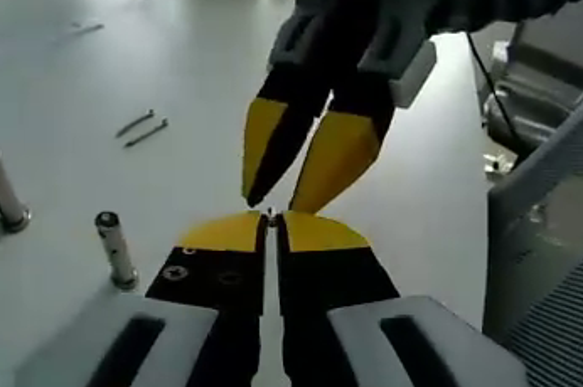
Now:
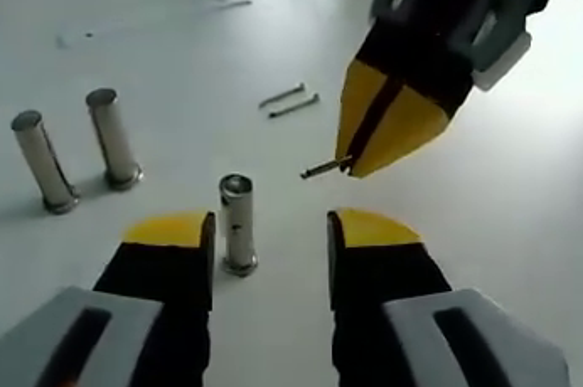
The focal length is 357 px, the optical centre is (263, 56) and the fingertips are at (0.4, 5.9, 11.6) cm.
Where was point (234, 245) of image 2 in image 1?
[117, 265]
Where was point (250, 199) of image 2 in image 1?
[118, 230]
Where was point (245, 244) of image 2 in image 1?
[124, 264]
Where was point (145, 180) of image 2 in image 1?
[32, 219]
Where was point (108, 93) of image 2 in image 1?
out of view
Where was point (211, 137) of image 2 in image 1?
[82, 172]
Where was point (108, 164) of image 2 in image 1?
[1, 210]
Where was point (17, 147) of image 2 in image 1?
out of view
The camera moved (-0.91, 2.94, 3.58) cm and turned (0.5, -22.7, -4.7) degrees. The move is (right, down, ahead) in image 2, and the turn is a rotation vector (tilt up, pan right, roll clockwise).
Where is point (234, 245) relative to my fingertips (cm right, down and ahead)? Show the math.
In image 1: (117, 265)
Lens distortion: too large to triangulate
Estimated depth ~ 14.8 cm
Right of the camera ~ -1.3 cm
Down from the camera ~ 8.8 cm
From the fingertips = (right, down, depth) - fingertips = (-1.3, 8.8, 14.8) - (0.4, 5.9, 11.6) = (-1.7, 2.9, 3.2) cm
Is that point where the fingertips would close? no
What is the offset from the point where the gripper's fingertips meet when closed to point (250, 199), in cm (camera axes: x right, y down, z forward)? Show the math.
In image 1: (118, 230)
Lens distortion: too large to triangulate
Estimated depth ~ 13.7 cm
Right of the camera ~ -0.5 cm
Down from the camera ~ 5.8 cm
From the fingertips = (right, down, depth) - fingertips = (-0.5, 5.8, 13.7) - (0.4, 5.9, 11.6) = (-0.9, -0.1, 2.1) cm
Is that point where the fingertips would close? no
